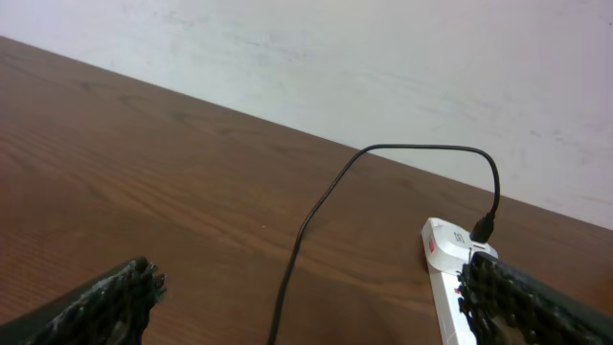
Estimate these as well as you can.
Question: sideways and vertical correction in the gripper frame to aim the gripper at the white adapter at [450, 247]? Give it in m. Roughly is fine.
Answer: 0.15 m to the right, then 0.13 m down

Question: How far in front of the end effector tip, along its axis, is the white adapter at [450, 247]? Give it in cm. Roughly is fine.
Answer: 19 cm

